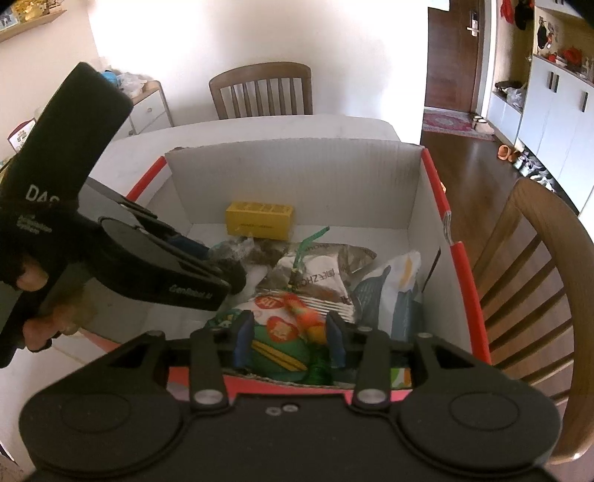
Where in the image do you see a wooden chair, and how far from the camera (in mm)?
[260, 72], 995 mm

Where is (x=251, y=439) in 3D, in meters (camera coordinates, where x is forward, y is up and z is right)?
(0.044, -0.036, -0.008)

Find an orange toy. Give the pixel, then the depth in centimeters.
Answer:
[307,318], 18.2 centimeters

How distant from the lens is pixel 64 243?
0.279 feet

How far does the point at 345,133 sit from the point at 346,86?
2.637ft

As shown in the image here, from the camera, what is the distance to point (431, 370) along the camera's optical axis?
0.064 m

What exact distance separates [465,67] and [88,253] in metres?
3.179

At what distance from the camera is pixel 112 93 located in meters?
0.071

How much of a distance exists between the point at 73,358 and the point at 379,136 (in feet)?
1.922

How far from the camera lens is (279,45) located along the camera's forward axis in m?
0.951

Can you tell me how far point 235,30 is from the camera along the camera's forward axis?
0.904 metres

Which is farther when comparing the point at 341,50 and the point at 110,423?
the point at 341,50

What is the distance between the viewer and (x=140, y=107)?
100.2cm

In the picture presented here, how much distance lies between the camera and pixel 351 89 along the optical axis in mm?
1073

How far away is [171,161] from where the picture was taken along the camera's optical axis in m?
0.278

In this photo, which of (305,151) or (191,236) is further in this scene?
(191,236)

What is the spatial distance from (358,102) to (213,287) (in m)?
1.254

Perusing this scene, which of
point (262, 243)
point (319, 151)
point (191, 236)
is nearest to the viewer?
point (319, 151)

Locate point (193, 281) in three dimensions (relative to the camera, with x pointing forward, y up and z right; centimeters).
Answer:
(13.4, -1.5, -5.0)

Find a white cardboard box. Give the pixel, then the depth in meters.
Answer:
(297, 178), 0.276 meters

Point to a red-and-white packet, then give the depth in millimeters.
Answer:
(274, 322), 182 millimeters
